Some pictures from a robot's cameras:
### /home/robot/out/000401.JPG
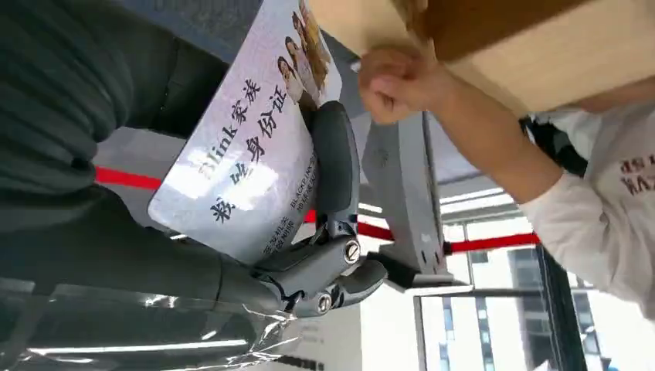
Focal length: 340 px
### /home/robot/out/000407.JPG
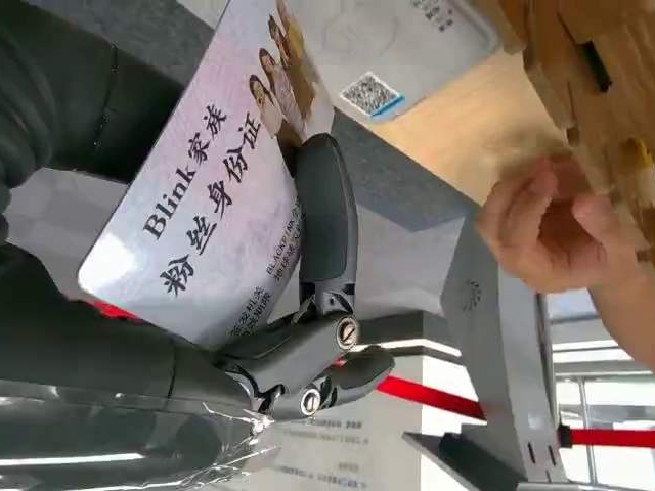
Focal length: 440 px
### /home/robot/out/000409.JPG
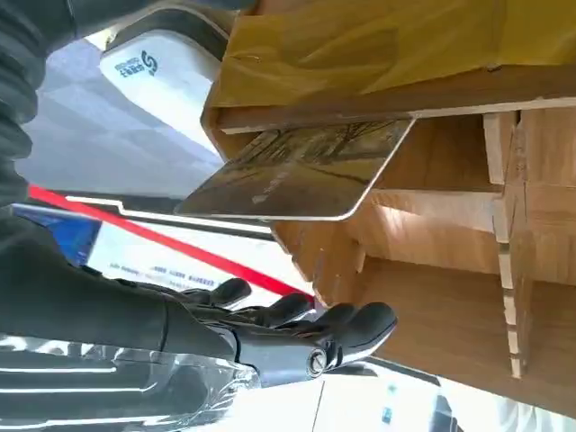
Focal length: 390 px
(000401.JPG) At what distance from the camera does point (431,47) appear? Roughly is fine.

21 cm.

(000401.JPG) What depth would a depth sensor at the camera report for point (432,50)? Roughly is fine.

21 cm.

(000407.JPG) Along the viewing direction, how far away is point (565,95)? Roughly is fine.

12 cm.

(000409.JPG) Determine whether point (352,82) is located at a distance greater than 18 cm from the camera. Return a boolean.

False

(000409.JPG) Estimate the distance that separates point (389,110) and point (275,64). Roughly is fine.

6 cm.

